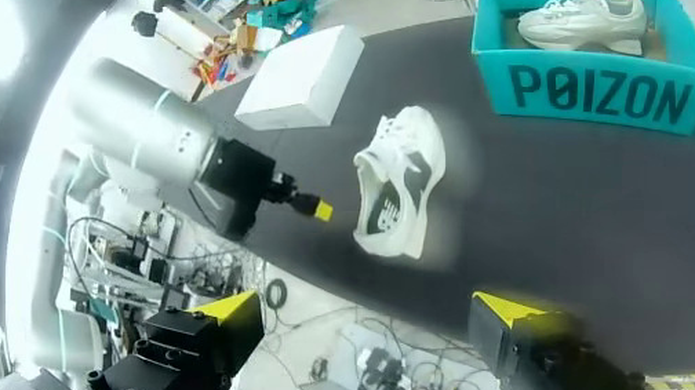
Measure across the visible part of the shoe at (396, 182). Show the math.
True span ≈ 13.6 cm
Endpoints: (359, 182), (437, 182)
Span in pixels = 437 - 359 = 78 px
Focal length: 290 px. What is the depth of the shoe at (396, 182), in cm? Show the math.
Distance from the camera = focal length * true span / span in pixels = 290 * 13.6 / 78 = 50.6 cm
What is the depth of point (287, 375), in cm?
140.7
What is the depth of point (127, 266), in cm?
249.5
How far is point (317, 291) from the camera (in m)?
1.521
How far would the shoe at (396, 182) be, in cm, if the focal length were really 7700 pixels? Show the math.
Distance from the camera = focal length * true span / span in pixels = 7700 * 13.6 / 78 = 1342.6 cm
